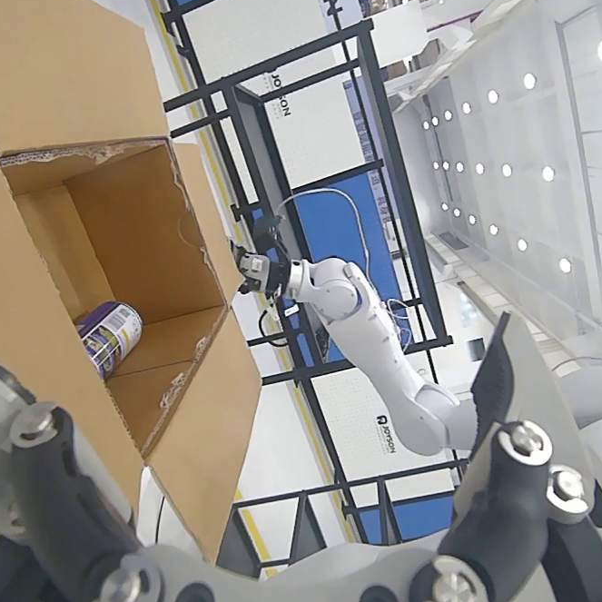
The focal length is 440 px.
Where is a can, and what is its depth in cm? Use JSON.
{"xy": [108, 337], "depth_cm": 46.4}
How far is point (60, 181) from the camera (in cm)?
51.3
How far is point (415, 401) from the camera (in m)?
0.78
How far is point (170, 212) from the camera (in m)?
0.56
